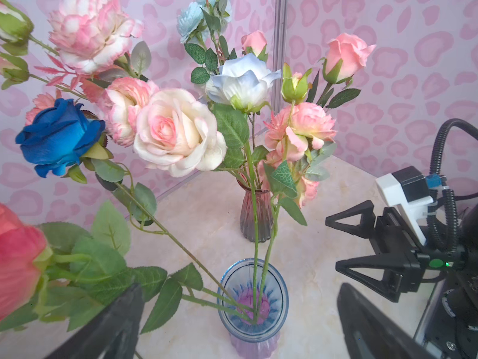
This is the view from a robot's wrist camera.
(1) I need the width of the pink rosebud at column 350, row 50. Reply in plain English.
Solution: About 50 millimeters, judging by the image.
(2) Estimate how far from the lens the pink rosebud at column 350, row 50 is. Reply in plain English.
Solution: The pink rosebud at column 350, row 50 sits about 266 millimeters away.
